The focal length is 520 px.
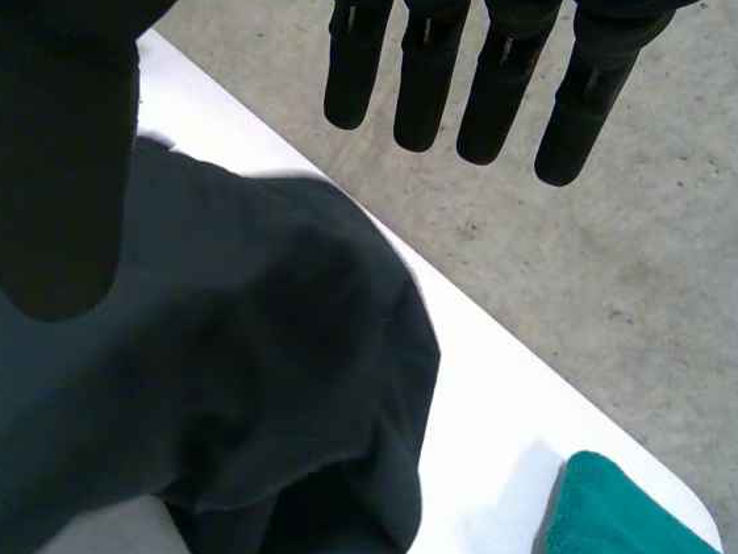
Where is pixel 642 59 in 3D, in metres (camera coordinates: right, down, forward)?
(0.292, -0.232, 0.564)

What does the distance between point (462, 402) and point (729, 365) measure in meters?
0.34

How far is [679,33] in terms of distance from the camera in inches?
21.52

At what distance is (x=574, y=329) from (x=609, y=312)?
1.84 inches

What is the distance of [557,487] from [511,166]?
369 mm

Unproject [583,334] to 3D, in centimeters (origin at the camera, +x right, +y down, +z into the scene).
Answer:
(26.7, 7.2, 65.7)

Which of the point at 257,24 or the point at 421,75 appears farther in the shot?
the point at 257,24

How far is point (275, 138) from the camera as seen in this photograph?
0.73 metres

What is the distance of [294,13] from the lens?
0.69m

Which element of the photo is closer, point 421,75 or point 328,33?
point 421,75

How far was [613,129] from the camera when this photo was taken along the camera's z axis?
1.938 ft

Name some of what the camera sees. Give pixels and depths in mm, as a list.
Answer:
- teal terry cloth (626, 534): 386 mm

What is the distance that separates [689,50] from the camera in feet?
1.79

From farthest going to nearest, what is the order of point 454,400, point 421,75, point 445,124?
point 445,124 → point 454,400 → point 421,75

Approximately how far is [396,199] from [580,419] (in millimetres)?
357

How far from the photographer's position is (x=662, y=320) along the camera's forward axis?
61.6cm

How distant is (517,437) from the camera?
495 mm

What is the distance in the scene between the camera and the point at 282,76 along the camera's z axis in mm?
725
